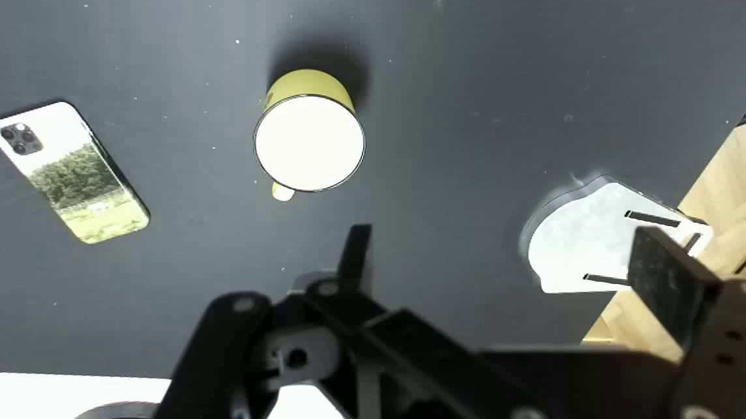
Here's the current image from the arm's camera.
### how far the phone at (x=80, y=171) from the silver metal plate at (x=576, y=250)
(Unit: centimetres) Answer in JSON.
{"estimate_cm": 58.3}

### To grasp the mug, what opening width is needed? (Unit: centimetres) Answer in JSON.
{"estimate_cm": 9.1}

### How far away from the viewer does the silver metal plate sit? (Unit: centimetres) Answer in JSON.
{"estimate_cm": 64.7}

